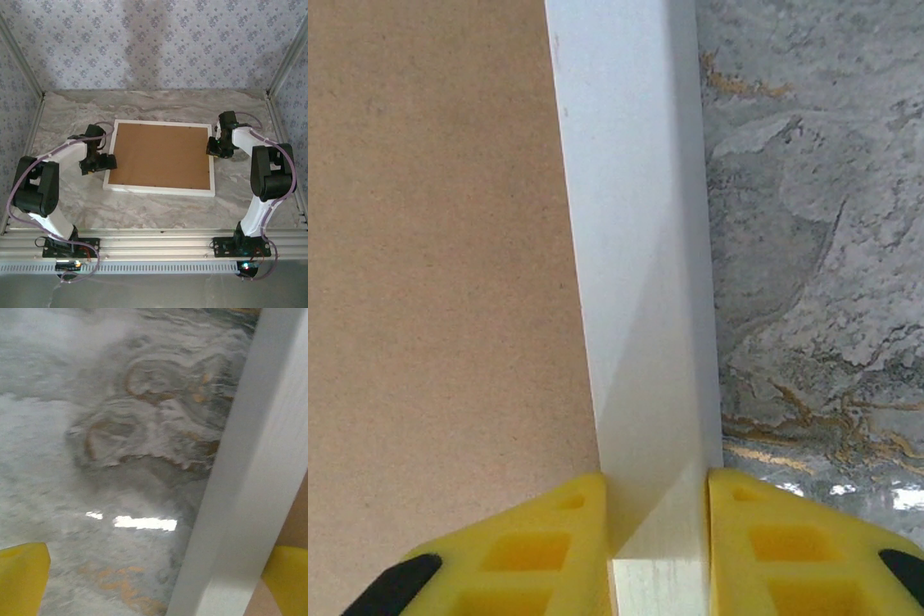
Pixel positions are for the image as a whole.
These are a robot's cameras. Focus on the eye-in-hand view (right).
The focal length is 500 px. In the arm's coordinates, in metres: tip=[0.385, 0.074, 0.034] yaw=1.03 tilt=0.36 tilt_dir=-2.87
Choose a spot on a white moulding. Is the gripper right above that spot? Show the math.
White moulding: at (639, 257)
Going straight down, the gripper lands at: (659, 498)
Error right in the image ~ -0.001 m
Error up in the image ~ 0.045 m
Image right, in the arm's axes = (cos(yaw), sin(yaw)) = (cos(1.03), sin(1.03)) = (0.515, 0.857)
Image up, in the arm's axes = (-sin(yaw), cos(yaw)) = (-0.857, 0.515)
Move = error right * image right + error up * image up = -0.001 * (0.515, 0.857) + 0.045 * (-0.857, 0.515) = (-0.039, 0.022) m
Target = tip + move = (0.385, 0.074) + (-0.039, 0.022) = (0.346, 0.096) m
Length of the move = sqrt((-0.039)**2 + 0.022**2) = 0.045 m
Lined up (within 0.02 m)? 0.045 >= 0.02, so no
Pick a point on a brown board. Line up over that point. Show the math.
Brown board: at (394, 257)
Going straight down, the gripper lands at: (659, 498)
Error right in the image ~ -0.066 m
Error up in the image ~ 0.043 m
Image right, in the arm's axes = (cos(yaw), sin(yaw)) = (cos(1.03), sin(1.03)) = (0.515, 0.857)
Image up, in the arm's axes = (-sin(yaw), cos(yaw)) = (-0.857, 0.515)
Move = error right * image right + error up * image up = -0.066 * (0.515, 0.857) + 0.043 * (-0.857, 0.515) = (-0.071, -0.034) m
Target = tip + move = (0.385, 0.074) + (-0.071, -0.034) = (0.314, 0.040) m
Length of the move = sqrt((-0.071)**2 + (-0.034)**2) = 0.079 m
Already lined up (within 0.02 m)? 0.079 >= 0.02, so no
